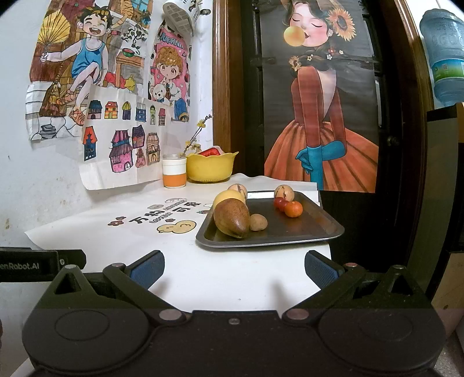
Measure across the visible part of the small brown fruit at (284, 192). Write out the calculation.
True span ≈ 4.4 cm
Edge pixels: (275, 189), (294, 195)
Span in the image = √((294 - 275)² + (195 - 189)²) = 20 px
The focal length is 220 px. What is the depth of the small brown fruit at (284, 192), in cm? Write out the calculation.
Distance from the camera = focal length · true span / span in the image = 220 · 4.4 / 20 = 48.4 cm
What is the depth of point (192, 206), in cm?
47.2
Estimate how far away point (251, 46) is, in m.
0.94
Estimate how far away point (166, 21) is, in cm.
55.2
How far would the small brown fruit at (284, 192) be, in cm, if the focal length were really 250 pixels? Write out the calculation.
Distance from the camera = focal length · true span / span in the image = 250 · 4.4 / 20 = 55.0 cm
